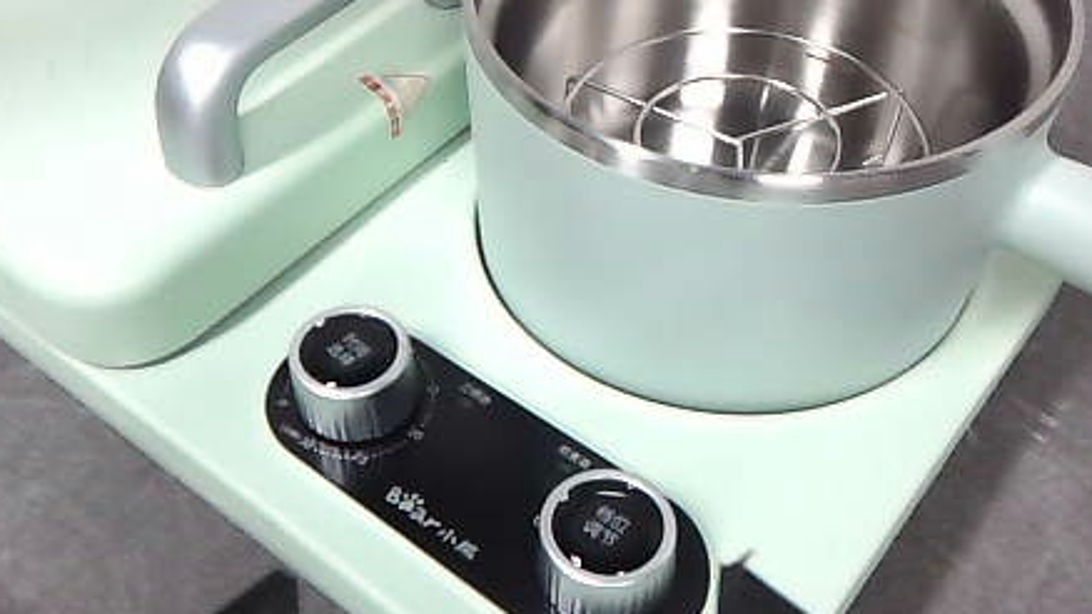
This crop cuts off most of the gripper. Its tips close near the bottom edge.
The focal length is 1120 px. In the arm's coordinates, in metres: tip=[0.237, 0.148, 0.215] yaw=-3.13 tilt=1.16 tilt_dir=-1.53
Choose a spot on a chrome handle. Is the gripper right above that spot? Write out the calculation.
Chrome handle: at (273, 48)
Where the gripper would land: below the image
Gap right in the image ≈ -0.068 m
Gap up in the image ≈ 0.209 m
Image right, in the arm's axes = (cos(yaw), sin(yaw)) = (cos(-3.13), sin(-3.13)) = (-1.000, -0.012)
Image up, in the arm's axes = (-sin(yaw), cos(yaw)) = (0.012, -1.000)
Move = gap right × image right + gap up × image up = -0.068 × (-1.000, -0.012) + 0.209 × (0.012, -1.000) = (0.071, -0.208) m
Goal = tip + move = (0.237, 0.148) + (0.071, -0.208) = (0.308, -0.060) m
Distance to move = √(0.071² + (-0.208)²) = 0.220 m
Lined up (within 0.02 m)? 0.220 ≥ 0.02, so no
